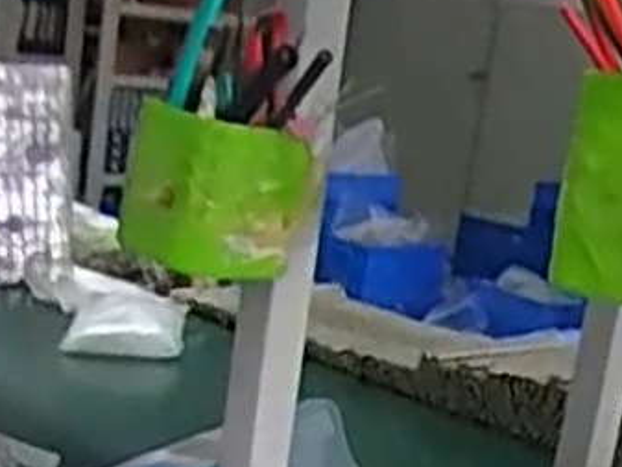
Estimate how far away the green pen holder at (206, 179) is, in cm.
71.6
